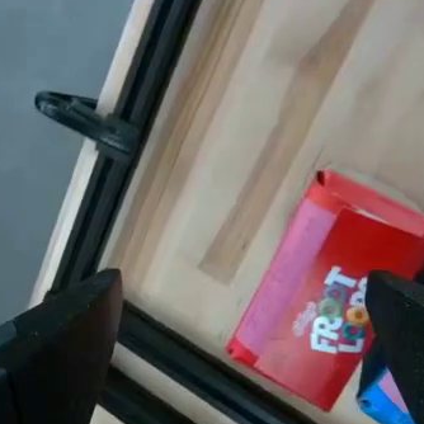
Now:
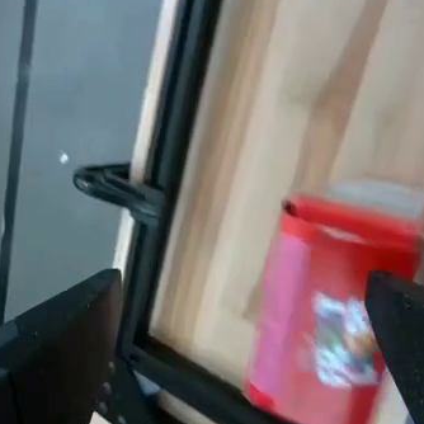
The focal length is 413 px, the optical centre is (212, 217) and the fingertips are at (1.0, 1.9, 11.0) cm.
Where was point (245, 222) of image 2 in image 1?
[216, 171]
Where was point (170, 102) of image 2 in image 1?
[155, 39]
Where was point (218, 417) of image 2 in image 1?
[171, 369]
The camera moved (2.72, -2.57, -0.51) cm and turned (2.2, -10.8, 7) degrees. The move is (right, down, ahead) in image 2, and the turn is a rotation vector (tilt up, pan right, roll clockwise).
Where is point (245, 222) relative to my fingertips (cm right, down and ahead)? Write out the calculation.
In image 1: (216, 171)
Lens distortion: small
Corrected for the turn = (216, 171) rotated by (-2.2, 10.8, -7) degrees = (290, 181)
Disparity in x = 290 - 245 = 45 px
Pixels from centre = 290 - 212 = 78 px
Depth = (focal length · move right - pixels from centre · move ahead) / disparity = (413 · 2.72 - 78 · (-0.51)) / 45 = (1123.36 - (-39.78)) / 45 = 1163.14 / 45 = 25.8 cm
Right of the camera = (x - centre x) · depth / focal length = (245 - 212) · 25.8 / 413 = 2.1 cm
Down from the camera = (y - centre y) · depth / focal length = (222 - 217) · 25.8 / 413 = 0.3 cm
From the fingertips = (right, down, depth) - fingertips = (2.1, 0.3, 25.8) - (1.0, 1.9, 11.0) = (1.1, -1.6, 14.8) cm
Between the fingers? no
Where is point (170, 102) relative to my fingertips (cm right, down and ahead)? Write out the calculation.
In image 1: (155, 39)
Lens distortion: small
Corrected for the turn = (155, 39) rotated by (-2.2, 10.8, -7) degrees = (214, 63)
Disparity in x = 214 - 170 = 44 px
Pixels from centre = 214 - 212 = 2 px
Depth = (focal length · move right - pixels from centre · move ahead) / disparity = (413 · 2.72 - 2 · (-0.51)) / 44 = (1123.36 - (-1.02)) / 44 = 1124.38 / 44 = 25.6 cm
Right of the camera = (x - centre x) · depth / focal length = (170 - 212) · 25.6 / 413 = -2.6 cm
Down from the camera = (y - centre y) · depth / focal length = (102 - 217) · 25.6 / 413 = -7.1 cm
From the fingertips = (right, down, depth) - fingertips = (-2.6, -7.1, 25.6) - (1.0, 1.9, 11.0) = (-3.6, -9.0, 14.6) cm
Between the fingers? no
